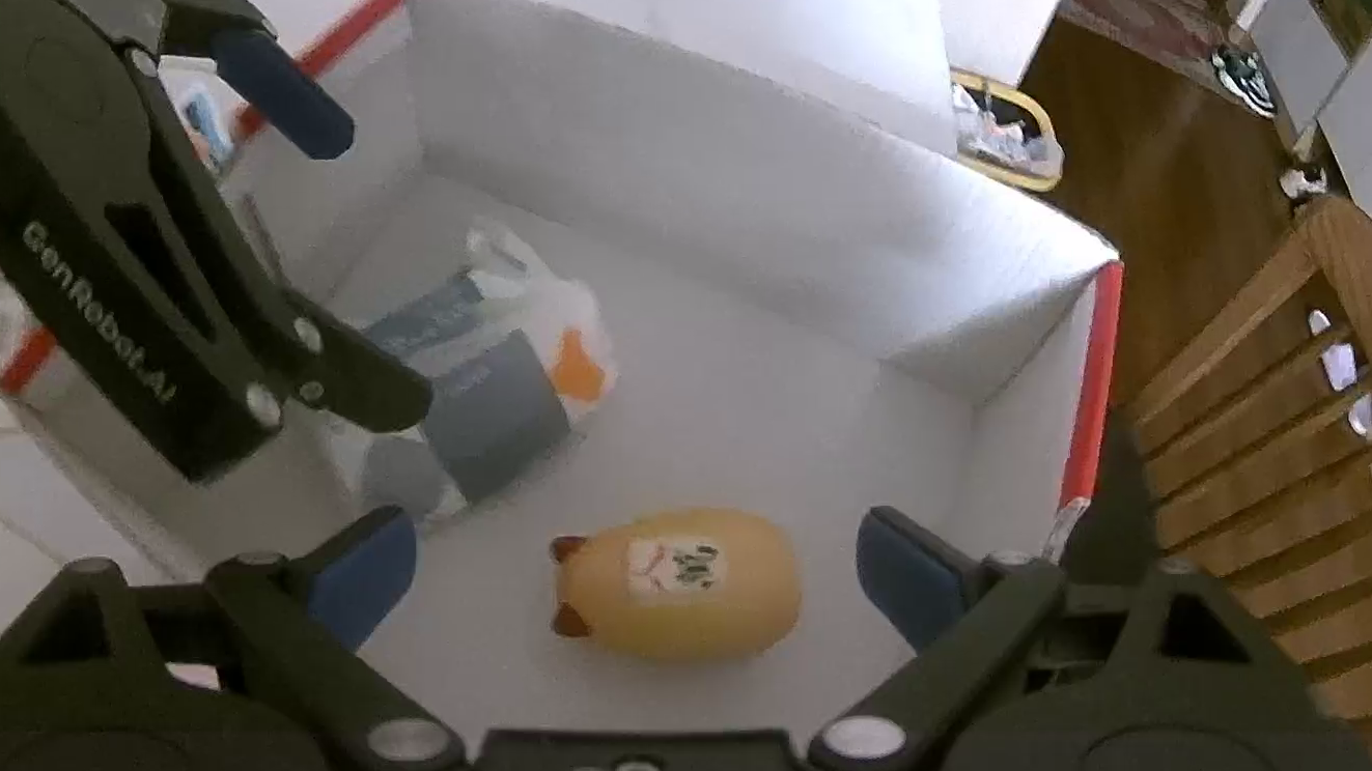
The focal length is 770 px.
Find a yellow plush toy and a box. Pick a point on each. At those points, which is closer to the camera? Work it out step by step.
Yellow plush toy: pixel (682, 586), depth ≈ 20.8 cm
Box: pixel (843, 323), depth ≈ 29.9 cm
Compare the depths: 20.8 < 29.9
Closer to the camera: yellow plush toy
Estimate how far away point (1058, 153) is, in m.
1.10
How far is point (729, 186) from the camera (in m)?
0.28
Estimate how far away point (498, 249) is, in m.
0.27
